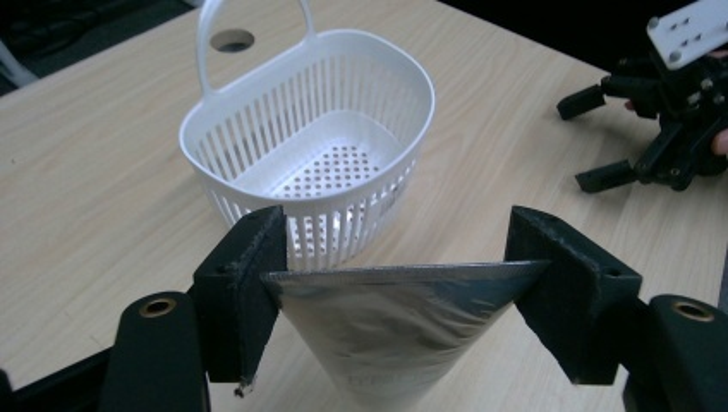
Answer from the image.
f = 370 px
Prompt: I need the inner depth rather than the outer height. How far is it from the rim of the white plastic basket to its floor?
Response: 10 cm.

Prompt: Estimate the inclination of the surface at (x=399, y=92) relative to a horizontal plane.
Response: 85°.

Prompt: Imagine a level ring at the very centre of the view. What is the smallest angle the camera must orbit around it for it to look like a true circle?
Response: 35°.

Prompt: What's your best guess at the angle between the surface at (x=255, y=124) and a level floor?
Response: 89°.

